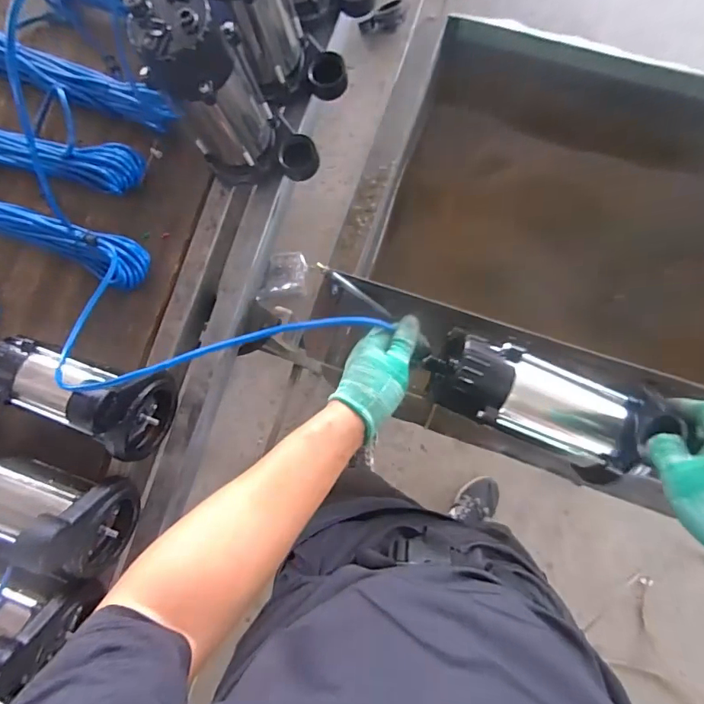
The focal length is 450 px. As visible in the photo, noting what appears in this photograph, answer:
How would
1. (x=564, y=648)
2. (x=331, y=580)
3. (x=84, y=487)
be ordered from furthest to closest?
(x=84, y=487) > (x=331, y=580) > (x=564, y=648)

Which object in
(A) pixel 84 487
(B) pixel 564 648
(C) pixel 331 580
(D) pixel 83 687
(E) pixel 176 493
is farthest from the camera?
(E) pixel 176 493

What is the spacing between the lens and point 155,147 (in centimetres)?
67.4

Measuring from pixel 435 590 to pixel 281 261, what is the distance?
1205 millimetres

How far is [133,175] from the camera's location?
2.096 feet

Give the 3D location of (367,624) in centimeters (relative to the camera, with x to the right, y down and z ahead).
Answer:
(1.0, 17.8, 29.3)

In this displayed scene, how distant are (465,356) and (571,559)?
3.557 ft

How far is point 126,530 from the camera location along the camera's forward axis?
0.602 meters

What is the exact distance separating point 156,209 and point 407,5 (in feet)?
4.047

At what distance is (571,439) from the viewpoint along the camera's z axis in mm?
497

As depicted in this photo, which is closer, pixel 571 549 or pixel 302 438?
pixel 302 438

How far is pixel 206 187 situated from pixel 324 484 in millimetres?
476

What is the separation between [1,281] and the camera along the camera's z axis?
2.178ft

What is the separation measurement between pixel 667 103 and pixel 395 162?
40.3 centimetres

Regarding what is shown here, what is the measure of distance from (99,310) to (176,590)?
0.482 m

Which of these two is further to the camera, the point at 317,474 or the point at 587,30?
the point at 587,30

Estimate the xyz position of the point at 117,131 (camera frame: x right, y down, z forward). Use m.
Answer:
(-0.358, -0.336, 0.680)

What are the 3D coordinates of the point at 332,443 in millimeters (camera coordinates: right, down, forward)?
(-18, 84, 416)

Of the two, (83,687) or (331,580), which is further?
(331,580)

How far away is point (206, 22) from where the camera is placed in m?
0.440

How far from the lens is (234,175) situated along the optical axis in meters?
0.647

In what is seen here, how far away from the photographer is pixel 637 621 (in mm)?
1214

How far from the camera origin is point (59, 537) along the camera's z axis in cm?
47.4
